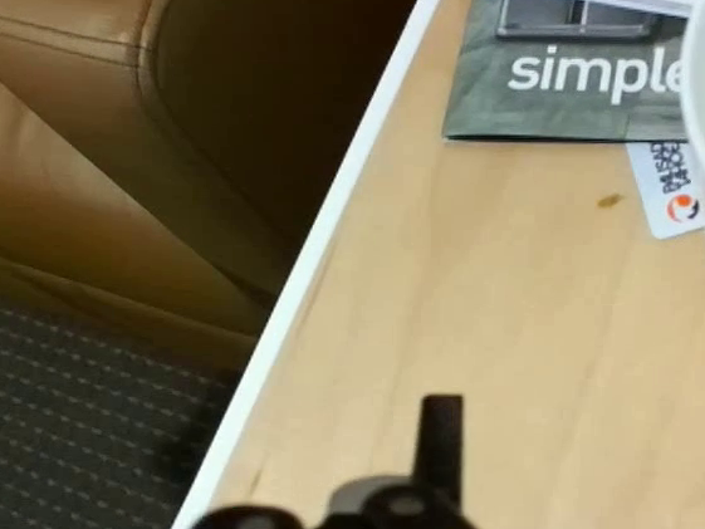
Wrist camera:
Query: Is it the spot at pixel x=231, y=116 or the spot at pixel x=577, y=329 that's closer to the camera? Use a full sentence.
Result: Comparing the spot at pixel x=231, y=116 with the spot at pixel x=577, y=329, the nearer to the camera is the spot at pixel x=577, y=329.
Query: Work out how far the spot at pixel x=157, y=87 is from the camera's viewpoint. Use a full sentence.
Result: Relative to the camera, the spot at pixel x=157, y=87 sits at a depth of 14.7 inches.
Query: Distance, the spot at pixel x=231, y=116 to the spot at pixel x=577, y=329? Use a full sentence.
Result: Between the spot at pixel x=231, y=116 and the spot at pixel x=577, y=329, the distance is 8.6 inches.
